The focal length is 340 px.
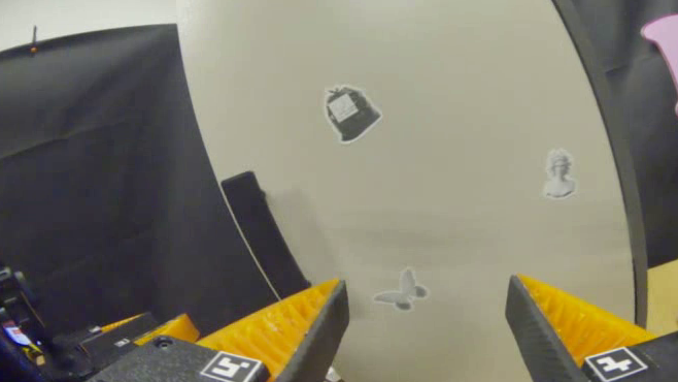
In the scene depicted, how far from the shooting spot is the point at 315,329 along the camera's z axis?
0.120 metres

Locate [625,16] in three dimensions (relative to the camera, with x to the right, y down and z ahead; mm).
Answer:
(654, -465, 442)

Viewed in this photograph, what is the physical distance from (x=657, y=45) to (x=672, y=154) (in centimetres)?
29.8

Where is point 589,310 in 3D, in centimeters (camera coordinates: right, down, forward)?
(9.4, 5.9, 9.4)

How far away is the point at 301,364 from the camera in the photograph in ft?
0.321

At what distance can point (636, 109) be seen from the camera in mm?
475

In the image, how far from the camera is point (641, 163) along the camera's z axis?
48.9 centimetres

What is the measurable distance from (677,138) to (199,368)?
0.861 meters

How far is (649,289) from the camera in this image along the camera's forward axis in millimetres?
436

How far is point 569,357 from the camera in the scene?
0.072m

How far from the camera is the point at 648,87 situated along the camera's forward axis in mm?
444

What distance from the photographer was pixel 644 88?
0.452m

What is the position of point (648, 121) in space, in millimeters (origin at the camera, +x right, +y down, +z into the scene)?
(662, -156, 461)

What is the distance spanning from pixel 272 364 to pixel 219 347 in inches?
0.86

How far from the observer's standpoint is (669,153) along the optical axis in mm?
441
